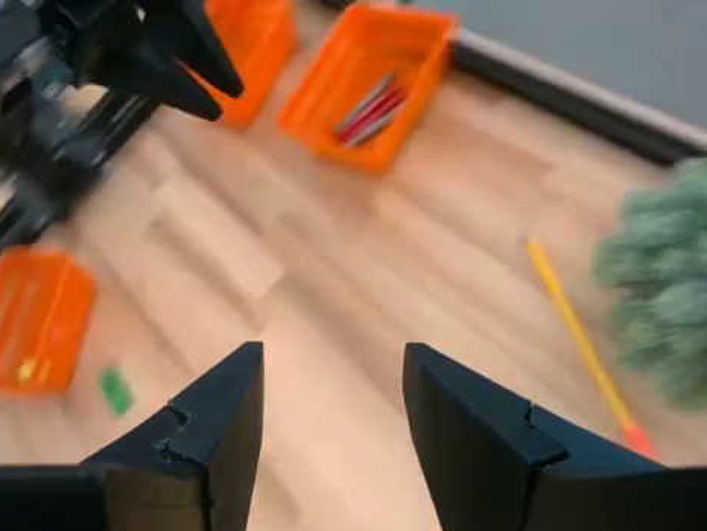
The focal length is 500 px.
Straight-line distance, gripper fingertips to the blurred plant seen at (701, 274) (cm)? 22.8
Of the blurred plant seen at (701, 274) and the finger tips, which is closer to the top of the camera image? the blurred plant seen at (701, 274)
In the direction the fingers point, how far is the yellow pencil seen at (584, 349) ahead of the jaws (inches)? 8.5
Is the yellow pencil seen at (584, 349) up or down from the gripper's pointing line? down
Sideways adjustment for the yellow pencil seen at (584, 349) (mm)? right: 198
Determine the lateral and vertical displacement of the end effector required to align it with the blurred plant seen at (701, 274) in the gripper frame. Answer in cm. right: 18.8 / down: 2.7
